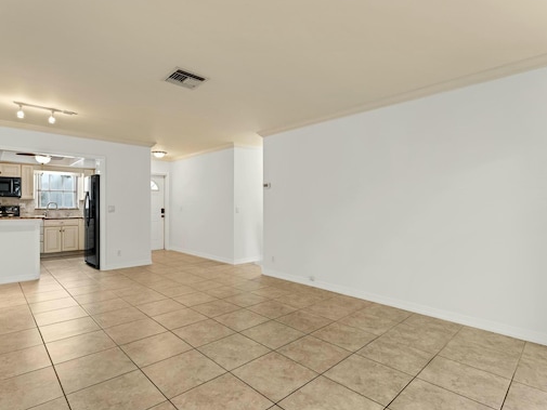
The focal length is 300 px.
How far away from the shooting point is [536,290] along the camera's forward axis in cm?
305

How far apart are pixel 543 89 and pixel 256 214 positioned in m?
4.97

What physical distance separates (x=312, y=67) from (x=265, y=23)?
0.88m

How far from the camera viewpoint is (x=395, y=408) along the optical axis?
1980 millimetres

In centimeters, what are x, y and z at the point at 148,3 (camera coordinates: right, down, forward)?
(-85, -137, 202)

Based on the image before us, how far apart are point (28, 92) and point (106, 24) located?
210 centimetres

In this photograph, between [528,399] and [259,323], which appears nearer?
[528,399]

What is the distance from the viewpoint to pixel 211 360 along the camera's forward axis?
244 cm

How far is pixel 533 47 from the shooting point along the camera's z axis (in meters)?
2.78

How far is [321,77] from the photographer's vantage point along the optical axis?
3.29m

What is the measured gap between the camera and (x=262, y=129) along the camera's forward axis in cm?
534

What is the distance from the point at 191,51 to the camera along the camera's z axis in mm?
2654

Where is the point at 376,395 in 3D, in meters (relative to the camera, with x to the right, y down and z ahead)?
(0.70, 1.31, 2.10)

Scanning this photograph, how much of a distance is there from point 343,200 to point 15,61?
4.09m

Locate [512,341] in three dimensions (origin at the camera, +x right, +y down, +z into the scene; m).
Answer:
(2.29, 1.31, 3.06)

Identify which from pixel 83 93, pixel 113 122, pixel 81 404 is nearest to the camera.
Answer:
pixel 81 404

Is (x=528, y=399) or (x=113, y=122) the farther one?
(x=113, y=122)

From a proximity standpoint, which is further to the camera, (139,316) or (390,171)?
(390,171)

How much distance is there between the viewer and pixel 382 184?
4.09 metres

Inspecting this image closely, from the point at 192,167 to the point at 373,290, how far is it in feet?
17.1

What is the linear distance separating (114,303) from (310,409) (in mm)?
2965

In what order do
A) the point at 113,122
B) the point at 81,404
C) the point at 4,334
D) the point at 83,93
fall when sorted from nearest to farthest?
the point at 81,404
the point at 4,334
the point at 83,93
the point at 113,122

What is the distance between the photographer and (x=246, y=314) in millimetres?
3517
